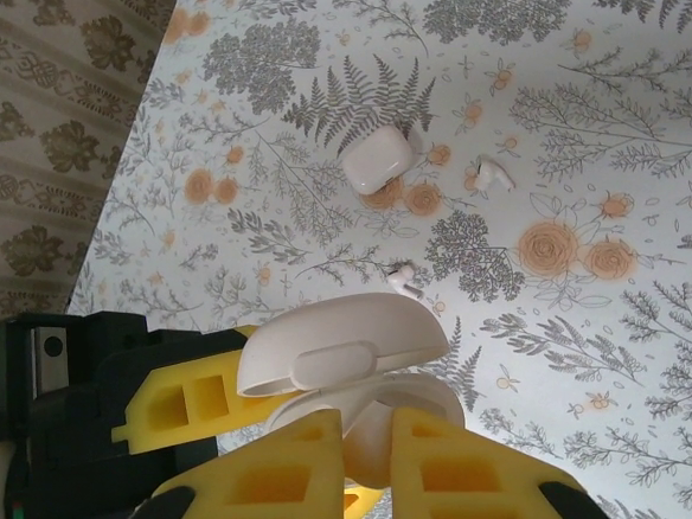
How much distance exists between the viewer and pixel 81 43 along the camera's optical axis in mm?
568

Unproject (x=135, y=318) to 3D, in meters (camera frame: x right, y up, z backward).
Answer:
(-0.072, -0.020, -0.161)

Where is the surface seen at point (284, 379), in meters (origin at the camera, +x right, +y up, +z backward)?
(-0.012, -0.025, -0.096)

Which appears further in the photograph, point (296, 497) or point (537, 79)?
point (537, 79)

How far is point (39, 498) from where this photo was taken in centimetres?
11.6

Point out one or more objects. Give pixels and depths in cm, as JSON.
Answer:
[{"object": "floral-print table", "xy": [593, 364], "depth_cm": 31.3}, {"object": "closed white case", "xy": [373, 160], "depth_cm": 39.1}, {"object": "tiny white glossy earbud", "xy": [403, 282], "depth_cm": 37.5}]

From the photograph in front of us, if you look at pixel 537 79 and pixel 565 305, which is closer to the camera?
pixel 565 305

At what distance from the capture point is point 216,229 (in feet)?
1.600

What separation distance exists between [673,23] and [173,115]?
490 mm

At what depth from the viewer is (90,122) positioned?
1.990ft

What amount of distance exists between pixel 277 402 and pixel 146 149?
1.704 feet

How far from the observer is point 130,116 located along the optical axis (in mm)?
649

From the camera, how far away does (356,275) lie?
406 millimetres

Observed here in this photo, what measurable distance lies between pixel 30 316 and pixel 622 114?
1.213 feet

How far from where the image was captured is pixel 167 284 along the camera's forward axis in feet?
1.665

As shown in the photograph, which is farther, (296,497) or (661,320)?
(661,320)

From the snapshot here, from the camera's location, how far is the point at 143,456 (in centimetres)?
13.7

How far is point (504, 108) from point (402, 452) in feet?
1.153
